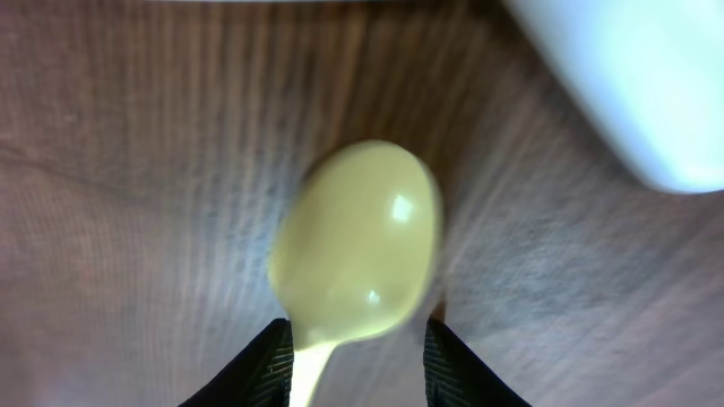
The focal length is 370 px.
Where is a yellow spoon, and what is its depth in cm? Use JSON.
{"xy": [353, 252], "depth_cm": 7.9}
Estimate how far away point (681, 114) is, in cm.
5.9
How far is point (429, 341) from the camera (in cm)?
9.0
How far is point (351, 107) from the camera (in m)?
0.070
